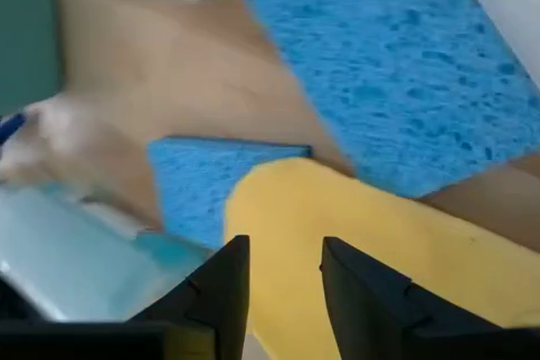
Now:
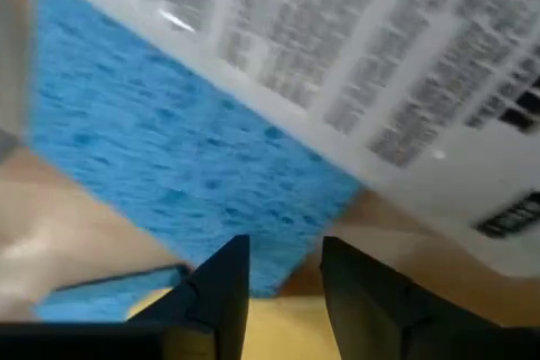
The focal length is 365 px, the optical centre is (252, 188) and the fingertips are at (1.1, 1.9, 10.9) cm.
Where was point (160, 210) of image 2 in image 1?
[345, 98]
